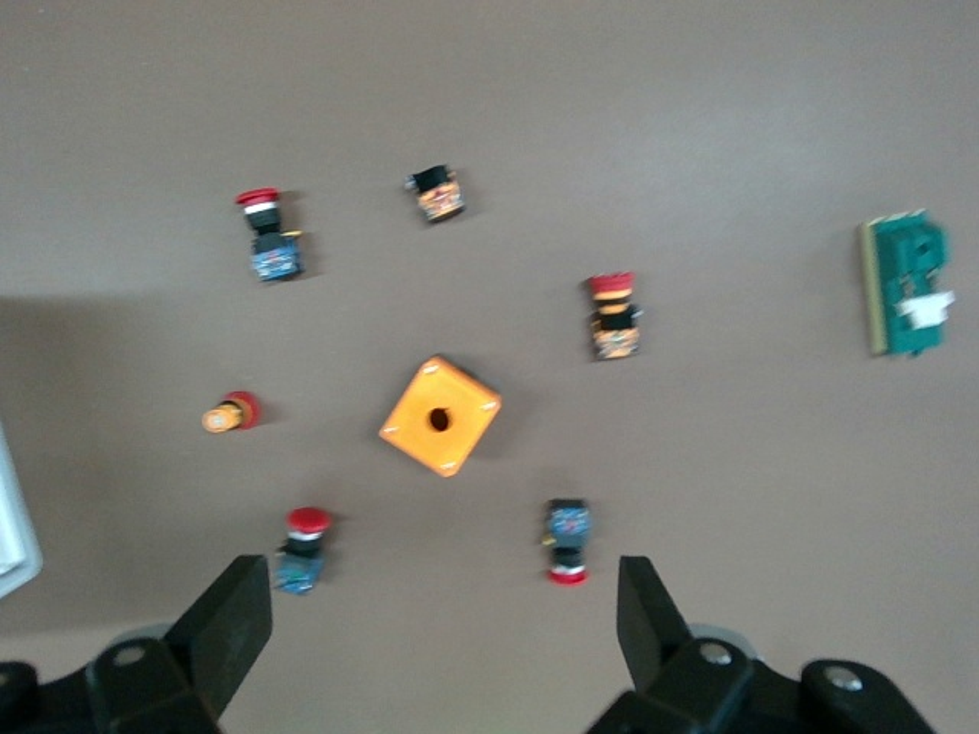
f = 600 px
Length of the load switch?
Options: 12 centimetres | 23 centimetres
12 centimetres
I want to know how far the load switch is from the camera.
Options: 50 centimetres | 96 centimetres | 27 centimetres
50 centimetres
